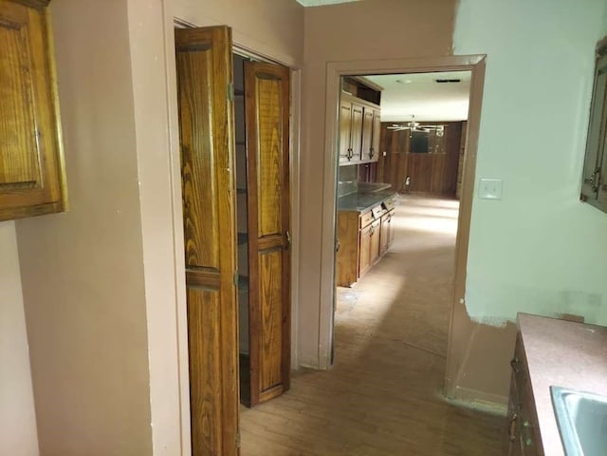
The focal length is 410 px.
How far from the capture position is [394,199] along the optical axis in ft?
19.6

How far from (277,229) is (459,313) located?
1.22 meters

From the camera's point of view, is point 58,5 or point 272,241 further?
point 272,241

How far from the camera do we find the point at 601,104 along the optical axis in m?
1.85

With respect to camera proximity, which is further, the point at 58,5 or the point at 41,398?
the point at 41,398

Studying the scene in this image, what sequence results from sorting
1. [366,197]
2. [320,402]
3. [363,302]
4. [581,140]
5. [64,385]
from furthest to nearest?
[366,197] → [363,302] → [320,402] → [581,140] → [64,385]

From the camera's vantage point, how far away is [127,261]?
1448 mm

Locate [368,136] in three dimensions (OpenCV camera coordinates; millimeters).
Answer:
(890, -1254, 5652)

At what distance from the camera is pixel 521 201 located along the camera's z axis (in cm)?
229

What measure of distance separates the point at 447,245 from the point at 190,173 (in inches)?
219

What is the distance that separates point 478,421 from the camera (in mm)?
2387

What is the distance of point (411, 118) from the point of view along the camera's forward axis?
36.9 feet

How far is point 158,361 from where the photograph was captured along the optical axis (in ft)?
5.07

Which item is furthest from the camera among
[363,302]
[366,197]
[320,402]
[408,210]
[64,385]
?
[408,210]

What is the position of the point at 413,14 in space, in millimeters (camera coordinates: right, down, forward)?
(628, -1210, 2344)

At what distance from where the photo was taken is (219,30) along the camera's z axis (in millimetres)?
1511

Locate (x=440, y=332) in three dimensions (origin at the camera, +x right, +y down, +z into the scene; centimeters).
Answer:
(117, 89, 353)

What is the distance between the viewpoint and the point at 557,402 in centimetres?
122

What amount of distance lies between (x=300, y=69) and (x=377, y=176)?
34.4ft

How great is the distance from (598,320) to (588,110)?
1.11 metres

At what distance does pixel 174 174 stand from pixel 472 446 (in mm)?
2032

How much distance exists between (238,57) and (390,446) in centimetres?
237

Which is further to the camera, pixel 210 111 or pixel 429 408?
pixel 429 408
